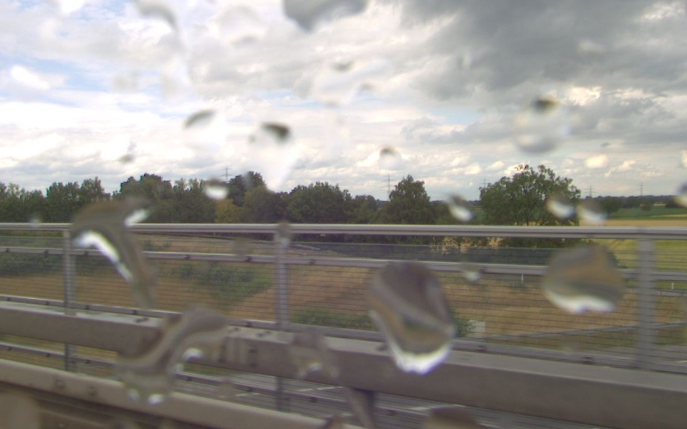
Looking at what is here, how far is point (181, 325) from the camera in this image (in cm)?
5005

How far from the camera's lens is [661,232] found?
301 centimetres

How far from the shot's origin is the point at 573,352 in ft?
130

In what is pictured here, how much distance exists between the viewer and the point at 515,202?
8084 cm

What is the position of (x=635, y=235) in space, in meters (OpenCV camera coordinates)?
(1.33, 0.09, 3.10)

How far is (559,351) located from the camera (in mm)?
40068

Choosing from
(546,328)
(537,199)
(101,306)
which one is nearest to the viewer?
(101,306)

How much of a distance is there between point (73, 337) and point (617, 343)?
36612 mm

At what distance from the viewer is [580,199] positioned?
262 ft

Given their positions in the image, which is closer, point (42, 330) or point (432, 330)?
point (432, 330)

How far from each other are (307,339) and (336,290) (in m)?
28.4

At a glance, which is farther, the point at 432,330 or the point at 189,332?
the point at 189,332

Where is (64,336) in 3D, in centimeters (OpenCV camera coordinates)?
(-2001, 842, 4425)

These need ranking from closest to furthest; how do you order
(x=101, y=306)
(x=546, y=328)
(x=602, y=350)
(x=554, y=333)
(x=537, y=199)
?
(x=101, y=306)
(x=602, y=350)
(x=554, y=333)
(x=546, y=328)
(x=537, y=199)

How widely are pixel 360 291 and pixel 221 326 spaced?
22.7 meters

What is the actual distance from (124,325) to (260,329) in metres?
11.1

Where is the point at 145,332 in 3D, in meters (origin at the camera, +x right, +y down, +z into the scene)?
(-14.96, 8.56, 47.02)

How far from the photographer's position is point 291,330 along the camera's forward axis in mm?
39848

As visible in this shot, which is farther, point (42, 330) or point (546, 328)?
point (546, 328)

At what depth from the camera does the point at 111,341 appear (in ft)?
135

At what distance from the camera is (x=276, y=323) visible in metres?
46.3

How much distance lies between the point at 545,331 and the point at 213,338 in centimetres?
2475

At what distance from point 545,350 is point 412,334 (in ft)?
27.6
